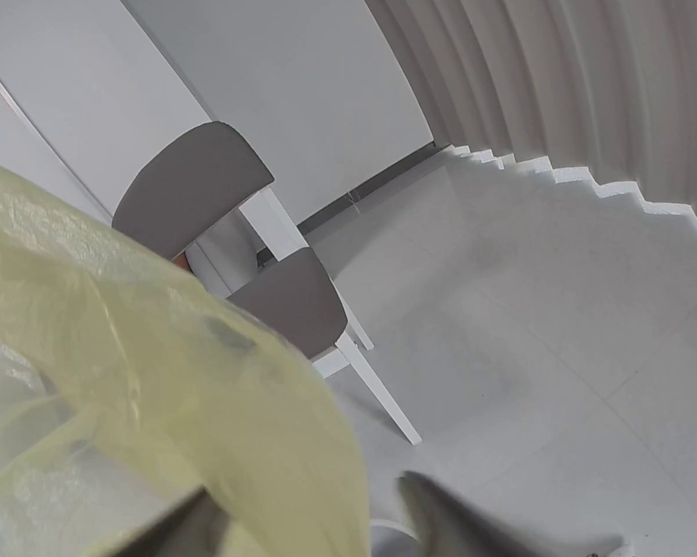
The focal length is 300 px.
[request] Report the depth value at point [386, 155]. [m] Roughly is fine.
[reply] About 2.03 meters.
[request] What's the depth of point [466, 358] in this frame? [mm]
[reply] It's roughly 786 millimeters from the lens.
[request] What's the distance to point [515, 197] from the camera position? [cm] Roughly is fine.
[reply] Approximately 126 centimeters.
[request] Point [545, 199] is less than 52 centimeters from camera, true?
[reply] no
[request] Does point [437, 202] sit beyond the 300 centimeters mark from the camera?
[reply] no
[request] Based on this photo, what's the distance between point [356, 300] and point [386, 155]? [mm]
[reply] The distance is about 1238 millimeters.
